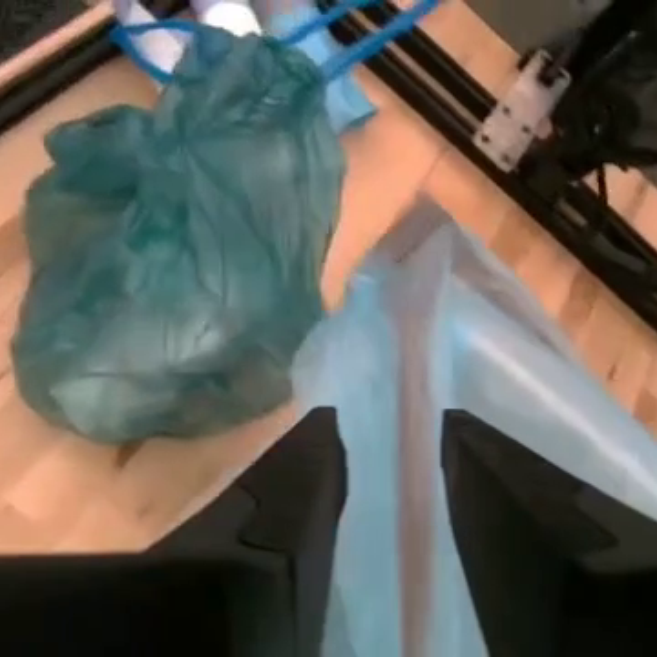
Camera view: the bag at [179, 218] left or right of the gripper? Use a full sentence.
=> The bag at [179, 218] lies to the gripper's left.
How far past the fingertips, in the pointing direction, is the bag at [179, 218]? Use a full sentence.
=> To be level with the bag at [179, 218], the gripper must still advance 0.213 meters.
